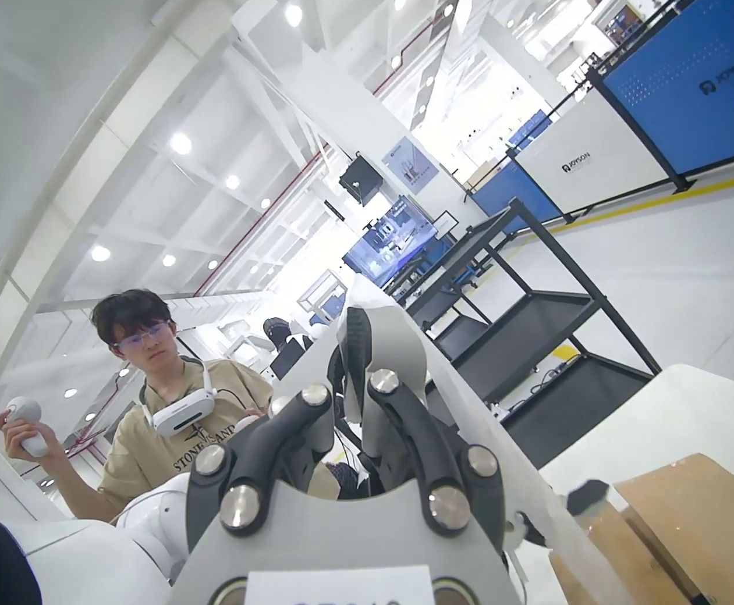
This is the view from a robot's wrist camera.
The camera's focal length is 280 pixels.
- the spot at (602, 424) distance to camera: 62.7 centimetres.
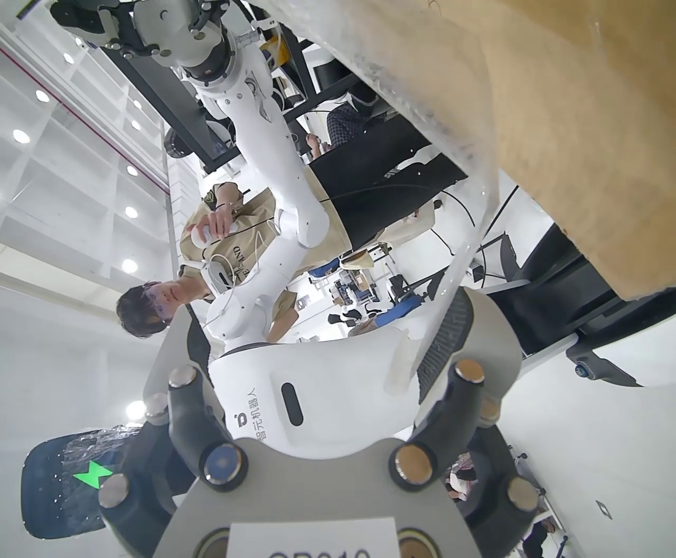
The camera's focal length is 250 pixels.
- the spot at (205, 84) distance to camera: 29.4 centimetres.
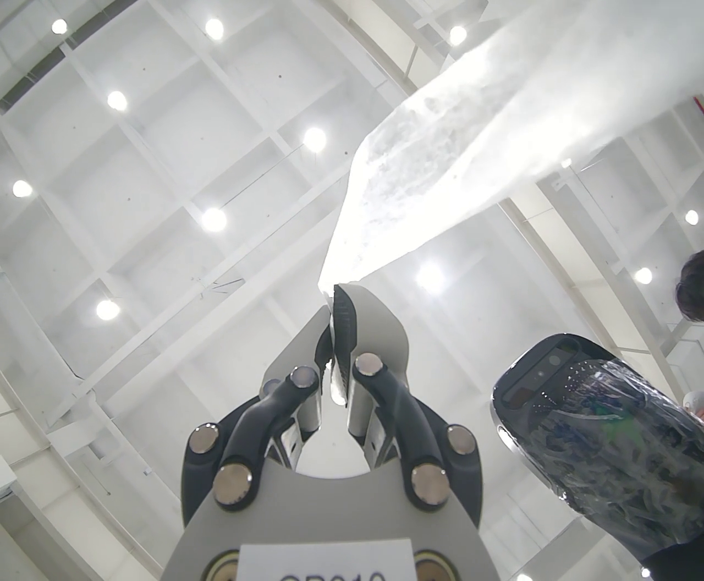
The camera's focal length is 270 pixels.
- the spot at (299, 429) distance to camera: 8.1 centimetres.
